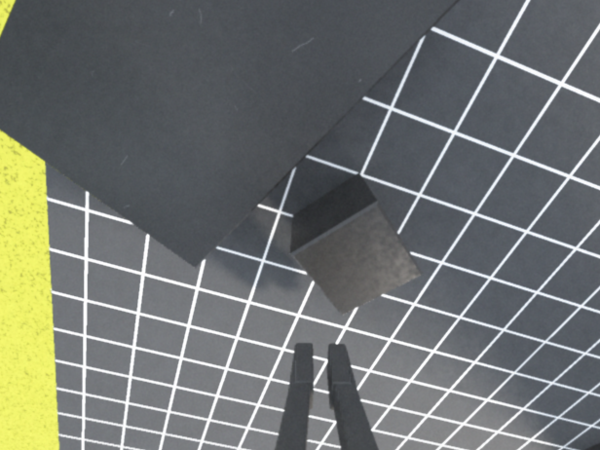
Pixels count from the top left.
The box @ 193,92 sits nine centimetres from the camera.
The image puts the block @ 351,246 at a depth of eleven centimetres.
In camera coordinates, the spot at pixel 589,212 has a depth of fourteen centimetres.
